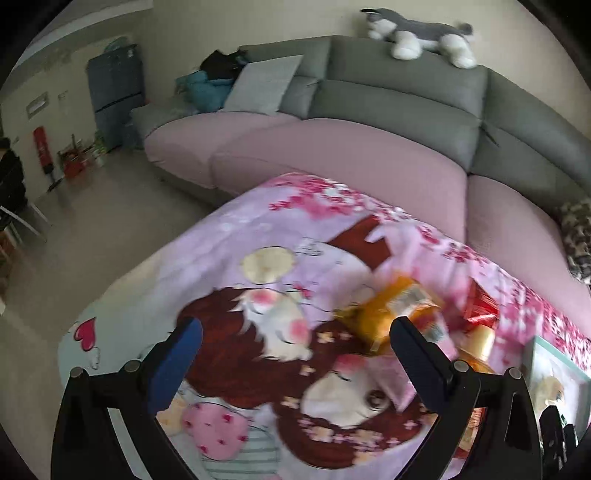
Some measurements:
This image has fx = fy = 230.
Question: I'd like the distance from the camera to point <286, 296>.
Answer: The camera is separated from point <286, 296> by 9.8 inches.

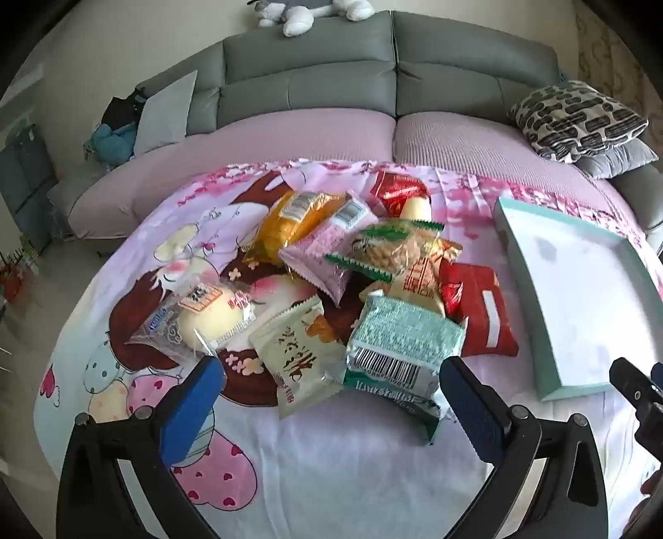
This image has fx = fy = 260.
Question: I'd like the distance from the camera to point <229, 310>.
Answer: The camera is separated from point <229, 310> by 6.9 inches.

